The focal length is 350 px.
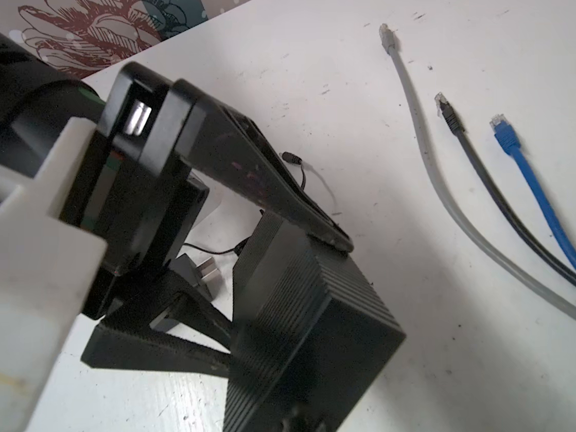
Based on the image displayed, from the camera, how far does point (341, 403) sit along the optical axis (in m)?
0.104

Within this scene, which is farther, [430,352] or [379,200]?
[379,200]

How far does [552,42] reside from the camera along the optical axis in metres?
0.342

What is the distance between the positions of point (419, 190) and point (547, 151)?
10.4 centimetres

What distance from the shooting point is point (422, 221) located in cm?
26.2

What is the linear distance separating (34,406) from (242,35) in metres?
0.524

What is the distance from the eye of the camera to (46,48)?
58.3 centimetres

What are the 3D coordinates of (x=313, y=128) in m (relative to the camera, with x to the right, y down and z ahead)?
(0.027, -0.082, 0.359)

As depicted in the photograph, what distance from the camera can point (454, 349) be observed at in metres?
0.204

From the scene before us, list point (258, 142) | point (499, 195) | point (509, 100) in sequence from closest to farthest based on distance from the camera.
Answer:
point (258, 142)
point (499, 195)
point (509, 100)

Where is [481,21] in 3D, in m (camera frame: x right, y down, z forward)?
(0.215, -0.200, 0.391)

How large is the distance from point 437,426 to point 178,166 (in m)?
0.185

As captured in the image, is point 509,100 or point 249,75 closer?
point 509,100

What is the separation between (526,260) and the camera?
0.225 meters

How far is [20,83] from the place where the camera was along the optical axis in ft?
0.457

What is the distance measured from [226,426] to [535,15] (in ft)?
1.532

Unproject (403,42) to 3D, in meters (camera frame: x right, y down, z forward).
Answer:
(0.133, -0.184, 0.406)

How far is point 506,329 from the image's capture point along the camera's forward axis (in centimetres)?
20.3

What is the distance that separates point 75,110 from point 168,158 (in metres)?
0.050

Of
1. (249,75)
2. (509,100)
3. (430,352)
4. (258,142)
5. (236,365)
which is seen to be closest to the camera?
(236,365)

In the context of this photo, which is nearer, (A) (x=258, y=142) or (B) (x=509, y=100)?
(A) (x=258, y=142)

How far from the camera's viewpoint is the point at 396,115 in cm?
33.8

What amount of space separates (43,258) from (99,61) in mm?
662
